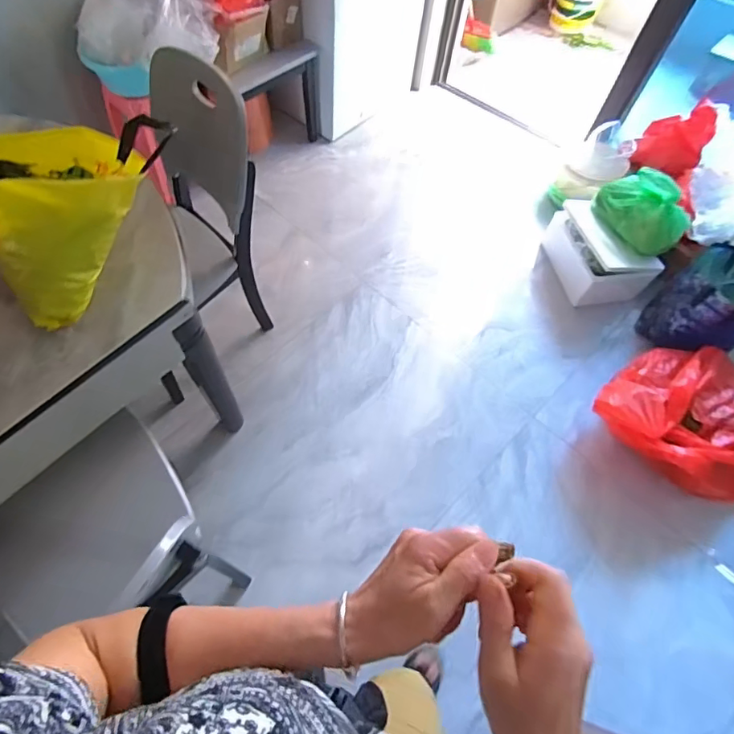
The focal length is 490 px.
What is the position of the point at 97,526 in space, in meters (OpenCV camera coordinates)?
(-0.578, 0.339, 0.990)

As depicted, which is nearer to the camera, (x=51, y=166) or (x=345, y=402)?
(x=51, y=166)

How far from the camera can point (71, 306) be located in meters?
0.810

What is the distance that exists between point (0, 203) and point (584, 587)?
1619mm

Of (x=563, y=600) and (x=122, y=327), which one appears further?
(x=122, y=327)

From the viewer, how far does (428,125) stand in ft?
8.218

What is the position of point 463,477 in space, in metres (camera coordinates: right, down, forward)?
(0.275, 0.325, 1.550)

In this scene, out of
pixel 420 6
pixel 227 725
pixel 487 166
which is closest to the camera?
pixel 227 725

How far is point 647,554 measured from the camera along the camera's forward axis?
1.468 meters

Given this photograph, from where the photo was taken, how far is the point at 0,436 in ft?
2.445

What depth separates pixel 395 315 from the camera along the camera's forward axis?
1746mm

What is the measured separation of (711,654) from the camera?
1407 mm

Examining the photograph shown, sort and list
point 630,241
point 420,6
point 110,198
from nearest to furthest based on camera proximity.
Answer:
point 110,198 < point 630,241 < point 420,6

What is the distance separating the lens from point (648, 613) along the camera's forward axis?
4.711ft

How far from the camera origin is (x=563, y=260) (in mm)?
1811

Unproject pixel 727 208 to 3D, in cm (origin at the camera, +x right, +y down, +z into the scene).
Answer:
(113.2, -51.6, 170.6)

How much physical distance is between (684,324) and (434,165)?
152.4 cm

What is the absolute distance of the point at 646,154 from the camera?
5.961ft

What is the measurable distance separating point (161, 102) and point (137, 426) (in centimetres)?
86.1

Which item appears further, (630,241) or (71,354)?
(630,241)

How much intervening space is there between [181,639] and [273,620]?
2.70 inches

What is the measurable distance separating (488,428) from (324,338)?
603 millimetres

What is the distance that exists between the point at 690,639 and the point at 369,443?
925mm
